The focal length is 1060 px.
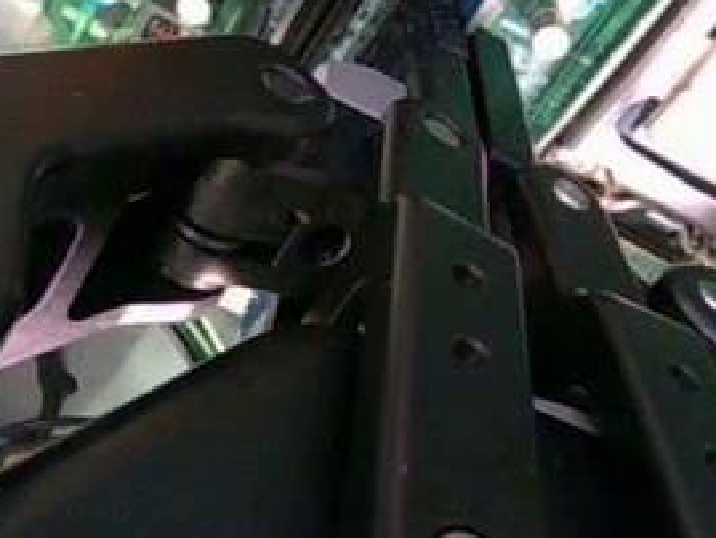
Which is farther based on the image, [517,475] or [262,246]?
[262,246]

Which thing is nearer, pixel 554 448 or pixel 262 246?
pixel 554 448

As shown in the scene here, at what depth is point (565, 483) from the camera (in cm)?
9.1

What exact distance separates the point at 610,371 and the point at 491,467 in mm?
26

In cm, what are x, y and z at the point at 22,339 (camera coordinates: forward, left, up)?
(9.9, 3.1, -0.6)

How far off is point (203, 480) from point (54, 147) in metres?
0.033

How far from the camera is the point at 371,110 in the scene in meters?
0.136

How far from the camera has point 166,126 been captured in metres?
0.101

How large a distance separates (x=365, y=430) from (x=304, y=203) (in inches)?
1.68

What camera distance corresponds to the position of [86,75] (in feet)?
0.331

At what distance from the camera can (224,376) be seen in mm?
83

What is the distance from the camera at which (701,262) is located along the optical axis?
8.19 inches

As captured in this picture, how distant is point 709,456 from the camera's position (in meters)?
0.090

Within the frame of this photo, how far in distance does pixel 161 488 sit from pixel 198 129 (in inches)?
1.73

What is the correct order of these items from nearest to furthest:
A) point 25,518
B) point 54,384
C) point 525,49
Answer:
1. point 25,518
2. point 525,49
3. point 54,384

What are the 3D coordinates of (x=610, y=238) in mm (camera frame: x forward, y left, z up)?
(127, -30, 4)

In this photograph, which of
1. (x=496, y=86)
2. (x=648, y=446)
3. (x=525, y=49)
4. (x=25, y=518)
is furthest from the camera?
(x=525, y=49)

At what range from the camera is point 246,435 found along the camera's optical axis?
79mm

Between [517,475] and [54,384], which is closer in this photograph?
[517,475]

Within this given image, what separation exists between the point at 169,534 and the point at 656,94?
140 millimetres

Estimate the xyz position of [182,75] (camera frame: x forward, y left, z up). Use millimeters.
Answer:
(110, 18, 20)

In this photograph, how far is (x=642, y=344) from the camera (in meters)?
0.100

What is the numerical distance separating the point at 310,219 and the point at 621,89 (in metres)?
0.089
